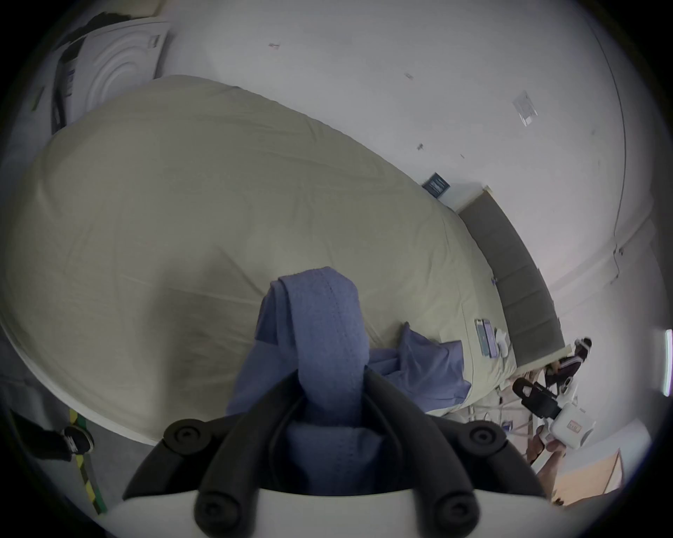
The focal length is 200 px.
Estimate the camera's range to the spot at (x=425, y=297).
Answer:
Approx. 0.468 meters
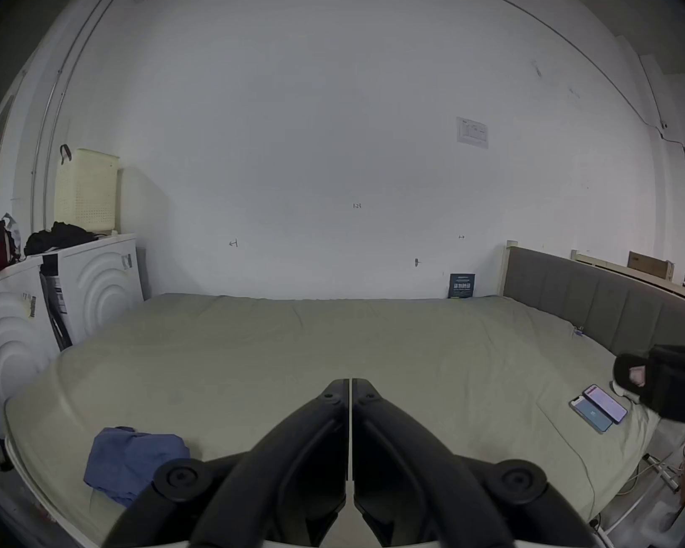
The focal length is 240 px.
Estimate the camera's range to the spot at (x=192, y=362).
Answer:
Approx. 0.563 meters
